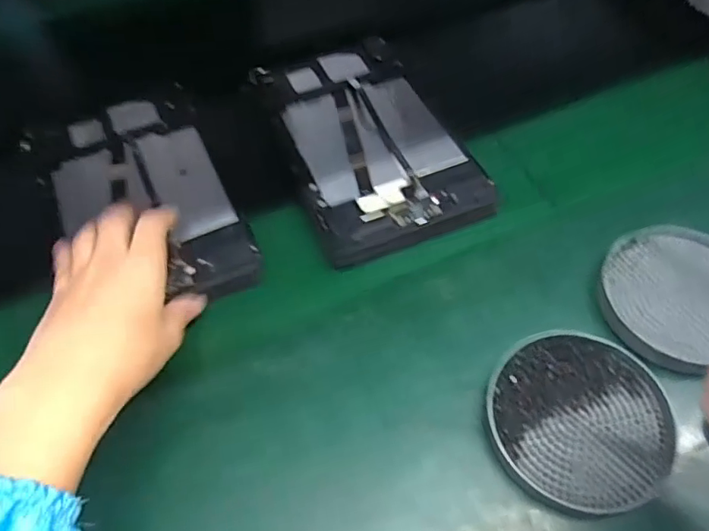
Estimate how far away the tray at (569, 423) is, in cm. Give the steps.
Endpoints: (486, 421), (675, 421)
Real span ≈ 12.4 cm
Span in pixels = 675 - 486 = 189 px
Focal length ≈ 540 px
Distance = focal length · real span / span in pixels = 540 · 12.4 / 189 = 35.4 cm
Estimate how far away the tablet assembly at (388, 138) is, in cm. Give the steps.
Endpoints: (340, 51), (417, 243)
Real span ≈ 19.4 cm
Span in pixels = √((417 - 340)² + (243 - 51)²) = 207 px
Distance = focal length · real span / span in pixels = 540 · 19.4 / 207 = 50.6 cm
